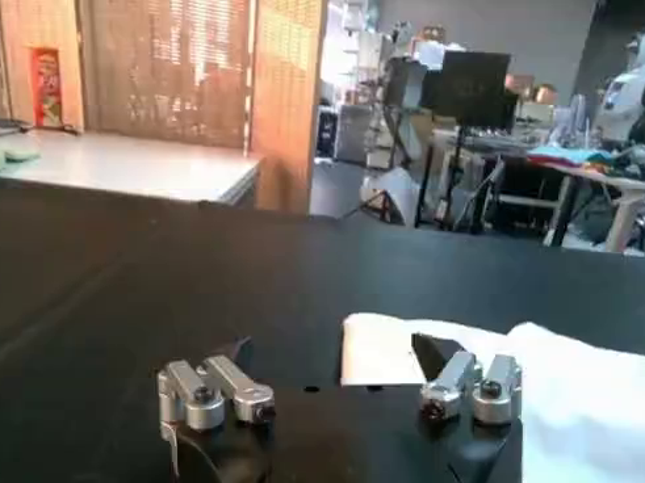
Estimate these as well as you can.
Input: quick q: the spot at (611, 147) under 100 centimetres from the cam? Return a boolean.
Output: False
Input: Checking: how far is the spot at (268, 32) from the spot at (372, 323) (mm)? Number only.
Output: 1103
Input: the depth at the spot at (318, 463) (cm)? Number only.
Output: 12.0
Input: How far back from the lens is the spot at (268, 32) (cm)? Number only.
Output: 120.1
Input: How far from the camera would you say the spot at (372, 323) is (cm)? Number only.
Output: 32.8
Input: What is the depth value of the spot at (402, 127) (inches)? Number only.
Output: 161.8
